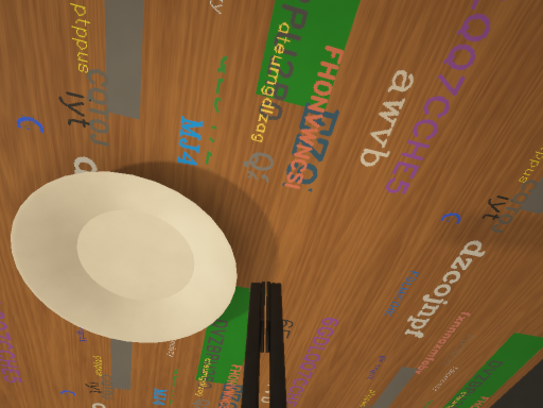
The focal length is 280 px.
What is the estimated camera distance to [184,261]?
0.21 m

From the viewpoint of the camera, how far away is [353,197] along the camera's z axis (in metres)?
0.20

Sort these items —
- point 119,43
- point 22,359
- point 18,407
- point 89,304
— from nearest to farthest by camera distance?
1. point 119,43
2. point 89,304
3. point 22,359
4. point 18,407

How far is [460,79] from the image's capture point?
163 millimetres

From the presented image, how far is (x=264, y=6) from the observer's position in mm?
145

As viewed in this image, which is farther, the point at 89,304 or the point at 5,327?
the point at 5,327

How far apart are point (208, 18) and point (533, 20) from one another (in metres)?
0.17

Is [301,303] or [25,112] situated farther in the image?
[301,303]

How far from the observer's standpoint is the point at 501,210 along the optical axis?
20.5 cm

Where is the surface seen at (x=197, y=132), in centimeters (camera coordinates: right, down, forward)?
(-4.5, -4.4, 17.3)

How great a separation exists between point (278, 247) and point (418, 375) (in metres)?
0.23

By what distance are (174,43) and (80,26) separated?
4.8 cm

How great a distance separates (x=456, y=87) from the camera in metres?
0.17

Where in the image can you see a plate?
[123,257]

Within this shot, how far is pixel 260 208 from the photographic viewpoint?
19.9cm

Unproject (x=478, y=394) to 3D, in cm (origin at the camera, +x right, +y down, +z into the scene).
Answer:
(23.2, 21.3, 31.7)

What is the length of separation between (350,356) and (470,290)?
0.411ft

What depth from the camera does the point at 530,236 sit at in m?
0.22
